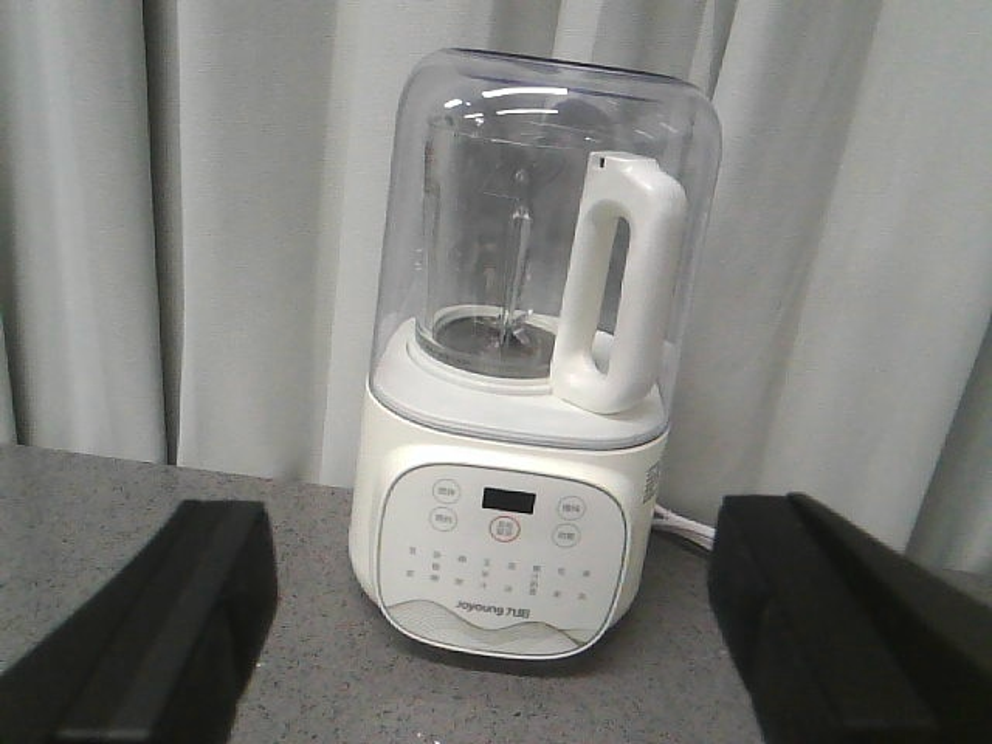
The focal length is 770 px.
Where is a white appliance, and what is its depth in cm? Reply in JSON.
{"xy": [473, 520], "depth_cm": 44.9}
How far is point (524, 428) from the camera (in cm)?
44.3
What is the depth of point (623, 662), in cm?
51.7
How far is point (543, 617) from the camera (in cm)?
47.0
